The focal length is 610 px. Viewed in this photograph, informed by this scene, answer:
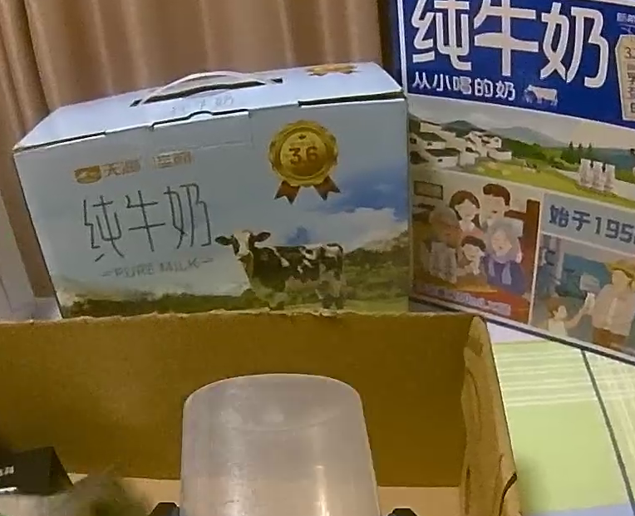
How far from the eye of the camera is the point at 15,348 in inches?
13.08

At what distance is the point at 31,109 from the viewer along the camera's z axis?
127.3 cm

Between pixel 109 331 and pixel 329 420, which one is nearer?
pixel 329 420

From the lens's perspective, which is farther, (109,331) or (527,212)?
(527,212)

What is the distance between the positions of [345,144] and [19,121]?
3.788 feet

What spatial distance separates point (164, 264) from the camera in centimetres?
44.5

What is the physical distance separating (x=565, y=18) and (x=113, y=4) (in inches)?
44.12

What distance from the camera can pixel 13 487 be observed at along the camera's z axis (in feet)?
1.048

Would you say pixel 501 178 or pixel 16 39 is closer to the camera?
pixel 501 178

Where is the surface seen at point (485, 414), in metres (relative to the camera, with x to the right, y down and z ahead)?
(0.071, 0.063, 0.248)

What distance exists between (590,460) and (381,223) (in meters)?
0.218

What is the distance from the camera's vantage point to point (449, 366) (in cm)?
30.7

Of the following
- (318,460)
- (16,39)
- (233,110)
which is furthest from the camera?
(16,39)

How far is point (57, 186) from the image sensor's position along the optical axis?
0.410 m

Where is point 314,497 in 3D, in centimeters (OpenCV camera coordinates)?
(0.0, 4.9, 12.3)

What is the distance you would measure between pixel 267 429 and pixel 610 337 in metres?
0.395

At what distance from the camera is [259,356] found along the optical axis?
1.045ft

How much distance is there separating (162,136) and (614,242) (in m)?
0.321

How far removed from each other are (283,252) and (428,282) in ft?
0.466

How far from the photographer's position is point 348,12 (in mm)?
1197

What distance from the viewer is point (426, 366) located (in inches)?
12.16

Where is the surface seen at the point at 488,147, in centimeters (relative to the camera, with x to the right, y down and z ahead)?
(12.4, -8.4, 44.3)

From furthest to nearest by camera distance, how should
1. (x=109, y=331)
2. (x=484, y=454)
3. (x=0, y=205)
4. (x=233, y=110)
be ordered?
(x=0, y=205) → (x=233, y=110) → (x=109, y=331) → (x=484, y=454)
